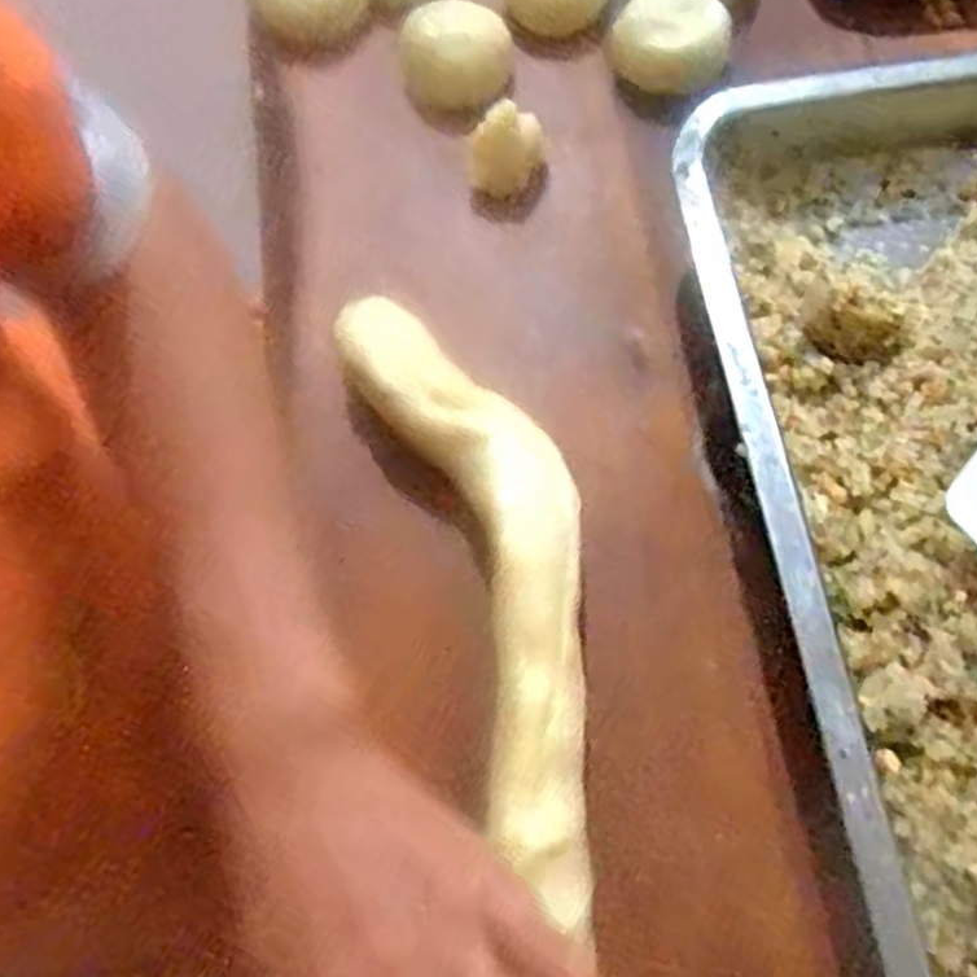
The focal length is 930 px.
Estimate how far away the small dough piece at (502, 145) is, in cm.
41.9
